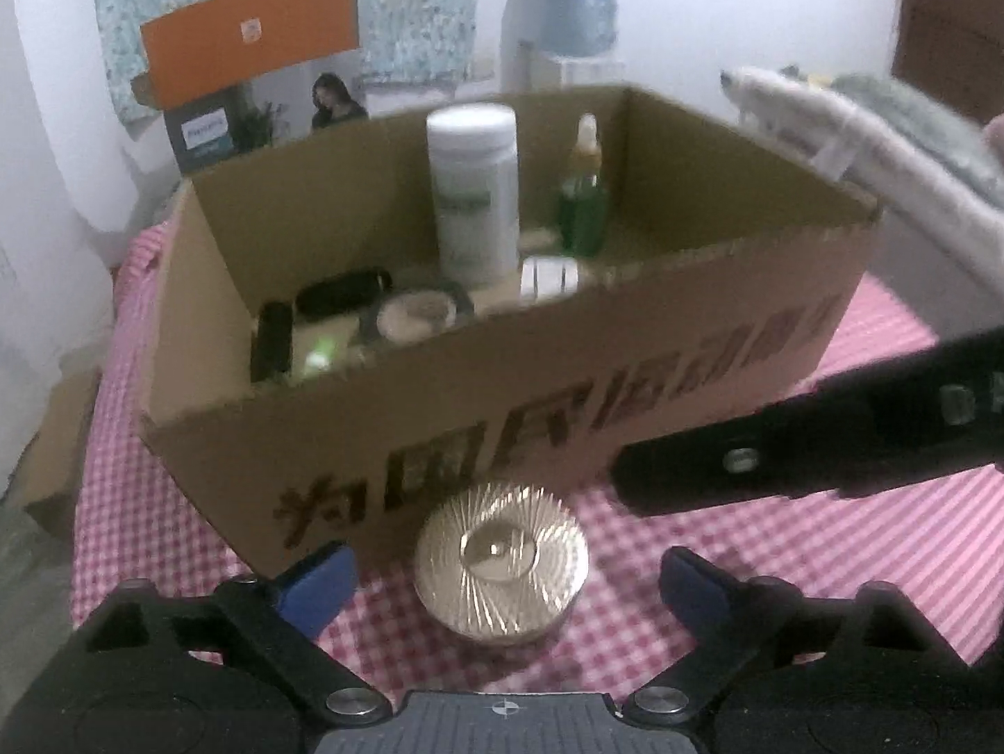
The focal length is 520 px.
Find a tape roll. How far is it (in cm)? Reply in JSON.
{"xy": [407, 316], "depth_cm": 28.7}
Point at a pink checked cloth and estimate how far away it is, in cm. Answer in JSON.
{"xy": [948, 539], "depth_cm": 19.1}
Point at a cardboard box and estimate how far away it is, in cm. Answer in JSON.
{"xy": [732, 263], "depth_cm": 15.5}
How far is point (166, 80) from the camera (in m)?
0.659
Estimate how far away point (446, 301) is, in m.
0.287
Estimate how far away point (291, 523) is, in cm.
15.5
